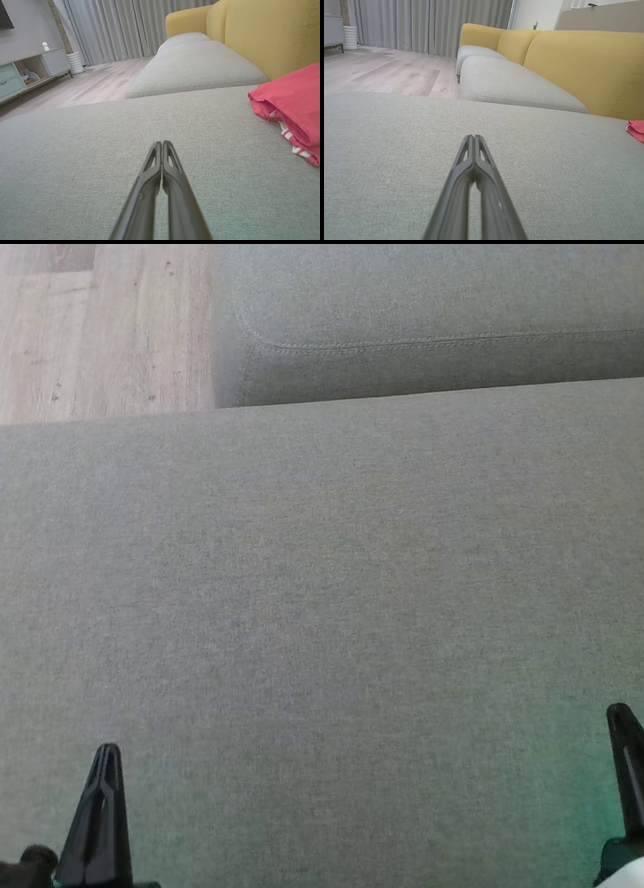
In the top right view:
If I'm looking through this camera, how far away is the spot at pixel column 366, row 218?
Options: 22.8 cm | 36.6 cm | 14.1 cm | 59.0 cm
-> 14.1 cm
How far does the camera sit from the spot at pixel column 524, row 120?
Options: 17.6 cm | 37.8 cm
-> 37.8 cm
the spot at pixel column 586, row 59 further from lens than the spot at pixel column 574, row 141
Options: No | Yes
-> Yes
